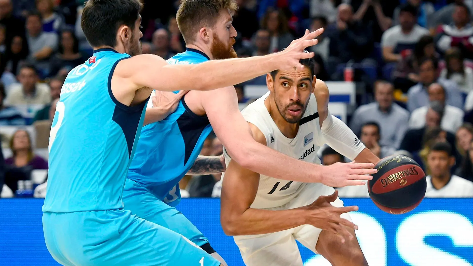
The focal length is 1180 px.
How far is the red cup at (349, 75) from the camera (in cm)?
1870.3
